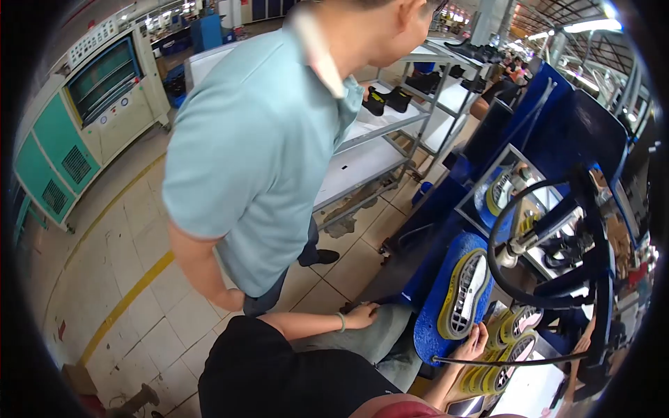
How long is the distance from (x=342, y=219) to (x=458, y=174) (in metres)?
0.92

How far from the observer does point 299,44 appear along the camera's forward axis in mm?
184

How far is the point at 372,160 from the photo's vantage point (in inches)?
56.37

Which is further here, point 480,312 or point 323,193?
point 323,193

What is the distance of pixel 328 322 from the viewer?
45.6cm

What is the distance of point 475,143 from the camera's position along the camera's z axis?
68.3cm

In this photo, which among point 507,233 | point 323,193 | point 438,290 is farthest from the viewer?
point 323,193

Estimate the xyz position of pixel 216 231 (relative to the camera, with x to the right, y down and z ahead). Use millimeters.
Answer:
(-148, 40, 228)

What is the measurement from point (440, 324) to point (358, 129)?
0.86 meters

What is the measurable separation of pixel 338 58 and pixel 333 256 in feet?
4.11

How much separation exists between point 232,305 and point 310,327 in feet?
0.73

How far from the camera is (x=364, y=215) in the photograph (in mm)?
1585

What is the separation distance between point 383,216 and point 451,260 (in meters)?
1.09

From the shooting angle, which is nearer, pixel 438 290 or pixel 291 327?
pixel 291 327

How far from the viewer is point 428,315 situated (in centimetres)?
43.3

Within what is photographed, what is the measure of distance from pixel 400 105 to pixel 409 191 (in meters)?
0.86

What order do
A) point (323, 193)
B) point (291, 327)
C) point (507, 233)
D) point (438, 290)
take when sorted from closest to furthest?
point (291, 327), point (438, 290), point (507, 233), point (323, 193)

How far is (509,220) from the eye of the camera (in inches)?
25.04

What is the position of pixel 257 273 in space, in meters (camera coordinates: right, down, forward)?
(-0.190, 0.176, 0.455)

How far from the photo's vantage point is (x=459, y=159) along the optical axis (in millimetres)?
876

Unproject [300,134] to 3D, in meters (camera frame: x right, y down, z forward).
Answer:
(-0.037, -0.062, 0.200)

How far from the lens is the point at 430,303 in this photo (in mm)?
447
